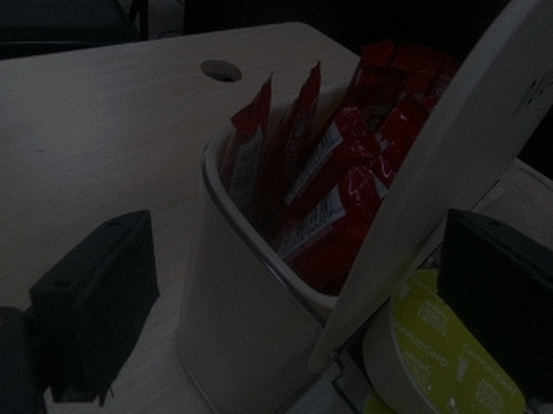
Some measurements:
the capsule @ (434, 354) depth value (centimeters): 12
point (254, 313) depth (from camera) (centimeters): 12
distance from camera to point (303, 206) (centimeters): 14
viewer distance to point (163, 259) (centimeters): 24
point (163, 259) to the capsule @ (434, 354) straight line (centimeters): 18
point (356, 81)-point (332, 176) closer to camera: point (332, 176)
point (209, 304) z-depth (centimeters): 14
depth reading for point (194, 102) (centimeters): 37
